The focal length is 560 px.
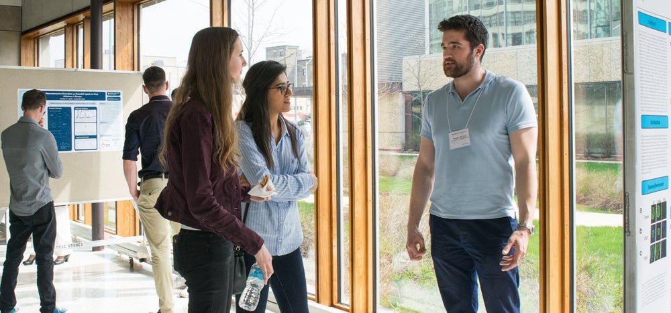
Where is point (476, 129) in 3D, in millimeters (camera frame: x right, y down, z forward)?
(532, -101, 2113)

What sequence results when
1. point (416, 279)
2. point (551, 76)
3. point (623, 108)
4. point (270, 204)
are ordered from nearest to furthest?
1. point (623, 108)
2. point (270, 204)
3. point (551, 76)
4. point (416, 279)

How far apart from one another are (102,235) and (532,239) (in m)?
4.92

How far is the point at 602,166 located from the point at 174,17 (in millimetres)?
4366

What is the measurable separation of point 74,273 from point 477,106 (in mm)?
4600

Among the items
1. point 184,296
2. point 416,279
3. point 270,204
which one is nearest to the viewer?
point 270,204

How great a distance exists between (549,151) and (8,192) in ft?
14.5

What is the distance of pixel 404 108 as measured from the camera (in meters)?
3.36

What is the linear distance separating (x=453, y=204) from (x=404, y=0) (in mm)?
1616

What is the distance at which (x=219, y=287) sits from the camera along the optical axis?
70.7 inches

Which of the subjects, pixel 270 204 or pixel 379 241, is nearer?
pixel 270 204

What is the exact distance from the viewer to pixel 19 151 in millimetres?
3598

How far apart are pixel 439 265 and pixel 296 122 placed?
207 centimetres

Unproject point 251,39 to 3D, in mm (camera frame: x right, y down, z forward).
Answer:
(-671, -943, 4504)

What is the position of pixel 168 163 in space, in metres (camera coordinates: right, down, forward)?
(-0.55, 0.02, 1.84)

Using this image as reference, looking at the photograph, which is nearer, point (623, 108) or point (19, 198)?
point (623, 108)

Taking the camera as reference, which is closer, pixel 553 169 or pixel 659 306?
pixel 659 306

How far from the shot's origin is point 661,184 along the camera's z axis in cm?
160

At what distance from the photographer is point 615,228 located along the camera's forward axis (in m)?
2.53

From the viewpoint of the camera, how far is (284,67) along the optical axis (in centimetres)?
226

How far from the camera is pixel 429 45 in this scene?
3217 mm

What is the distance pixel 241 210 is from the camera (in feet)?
6.93

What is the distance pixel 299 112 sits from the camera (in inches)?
159
